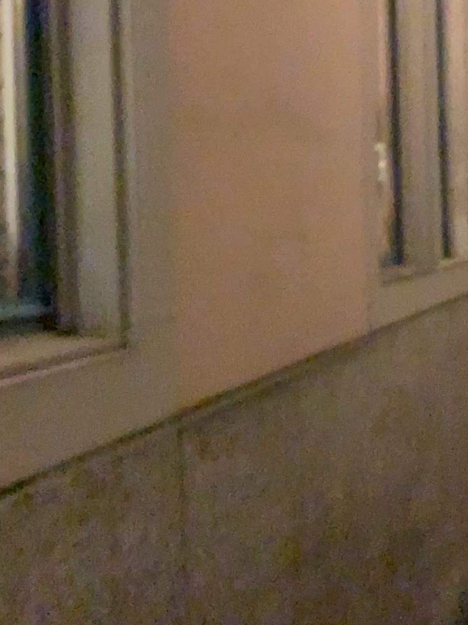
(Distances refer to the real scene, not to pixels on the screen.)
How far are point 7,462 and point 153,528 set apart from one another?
1.38 ft

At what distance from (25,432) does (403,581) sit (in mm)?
2162

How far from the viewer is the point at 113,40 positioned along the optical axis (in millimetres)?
1585

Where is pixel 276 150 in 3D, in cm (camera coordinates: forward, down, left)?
(228, -39, -10)

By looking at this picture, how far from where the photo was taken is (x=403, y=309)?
3394mm

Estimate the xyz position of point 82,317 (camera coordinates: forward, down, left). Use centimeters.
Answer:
(162, 1, 25)

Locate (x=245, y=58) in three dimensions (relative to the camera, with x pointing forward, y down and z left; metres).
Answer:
(2.09, -0.57, -0.02)

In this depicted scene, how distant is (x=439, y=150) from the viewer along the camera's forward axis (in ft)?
13.6

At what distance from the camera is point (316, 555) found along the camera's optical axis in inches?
94.7

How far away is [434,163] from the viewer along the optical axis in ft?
13.3

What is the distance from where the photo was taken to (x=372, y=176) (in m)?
3.12

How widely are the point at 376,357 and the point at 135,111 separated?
1.61 m

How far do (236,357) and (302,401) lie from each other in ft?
1.26

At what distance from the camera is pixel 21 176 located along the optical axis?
63.1 inches

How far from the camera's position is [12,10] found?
5.24 ft

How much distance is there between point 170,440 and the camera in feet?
5.68

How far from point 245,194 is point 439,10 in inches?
98.2
